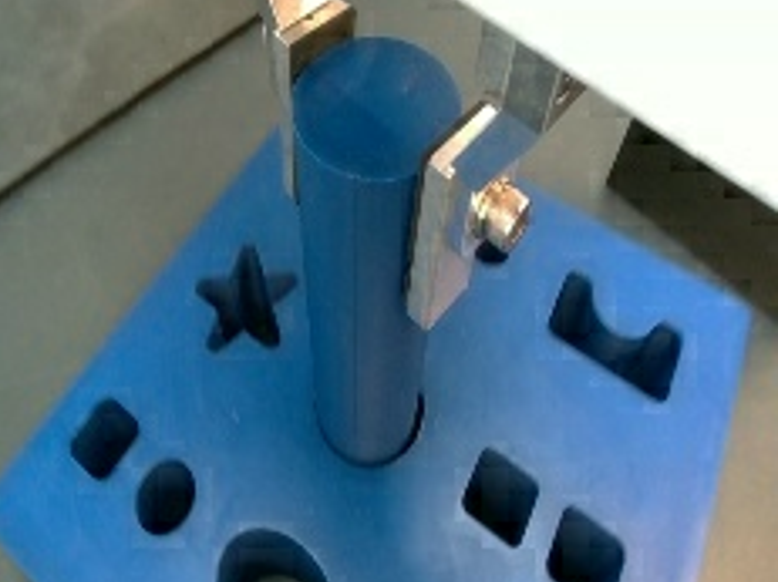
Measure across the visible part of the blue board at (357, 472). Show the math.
True size ≈ 24.7 cm
Endpoints: (53, 413), (701, 540)
Size in the image = √((701 - 53)² + (540 - 413)²) = 660 px
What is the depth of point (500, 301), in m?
0.230
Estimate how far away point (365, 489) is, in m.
0.196
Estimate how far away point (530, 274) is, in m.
0.236
